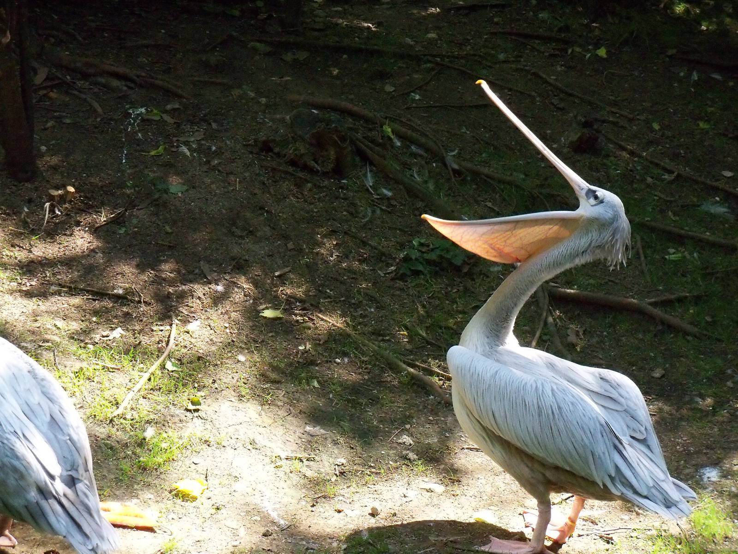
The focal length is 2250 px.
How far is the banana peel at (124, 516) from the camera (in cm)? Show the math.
Endpoints: (102, 512), (155, 519)
True size ≈ 12.5 cm
Size in the image = √((155 − 102)² + (519 − 512)²) = 53 px
Depth = focal length × true size ÷ size in the image = 2250 × 12.5 ÷ 53 = 530.7 cm
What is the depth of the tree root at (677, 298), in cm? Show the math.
Endpoints: (644, 302), (702, 293)
True size ≈ 18.8 cm
Size in the image = √((702 − 644)² + (302 − 293)²) = 59 px
Depth = focal length × true size ÷ size in the image = 2250 × 18.8 ÷ 59 = 716.9 cm
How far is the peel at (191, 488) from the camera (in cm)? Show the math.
Endpoints: (171, 486), (208, 484)
True size ≈ 9.1 cm
Size in the image = √((208 − 171)² + (486 − 484)²) = 37 px
Depth = focal length × true size ÷ size in the image = 2250 × 9.1 ÷ 37 = 553.4 cm
